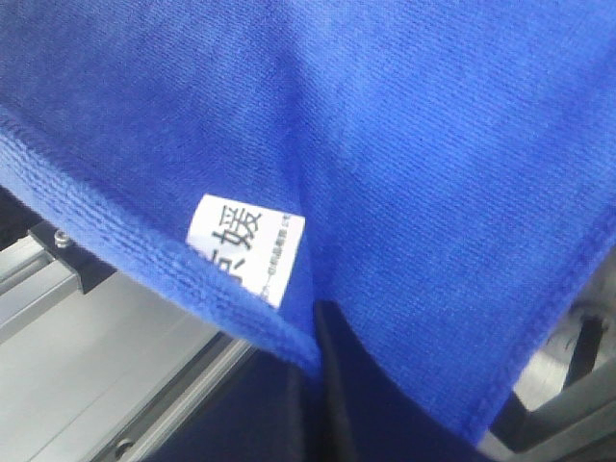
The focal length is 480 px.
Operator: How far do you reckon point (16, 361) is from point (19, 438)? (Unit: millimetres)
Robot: 80 millimetres
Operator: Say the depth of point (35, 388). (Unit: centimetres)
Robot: 48.1 centimetres
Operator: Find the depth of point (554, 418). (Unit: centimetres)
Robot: 25.5 centimetres
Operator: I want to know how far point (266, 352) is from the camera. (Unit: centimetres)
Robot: 9.0 centimetres
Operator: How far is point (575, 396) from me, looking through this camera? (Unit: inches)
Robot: 9.8 inches
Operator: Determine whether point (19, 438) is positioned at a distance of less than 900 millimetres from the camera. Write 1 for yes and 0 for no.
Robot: 1
